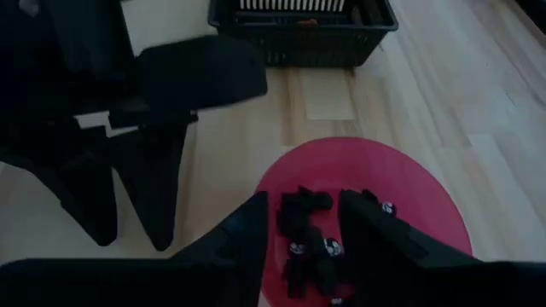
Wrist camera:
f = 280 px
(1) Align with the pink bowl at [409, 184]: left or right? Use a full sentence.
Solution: Relative to my fingers, the pink bowl at [409, 184] is on my right.
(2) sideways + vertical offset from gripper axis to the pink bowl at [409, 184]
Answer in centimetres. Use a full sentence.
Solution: Move the gripper 7.4 cm to the right and 2.4 cm down.
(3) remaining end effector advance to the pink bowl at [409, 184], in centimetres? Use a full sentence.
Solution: The pink bowl at [409, 184] lies ahead of the gripper tips, along the gripper axis, by 6.2 cm.
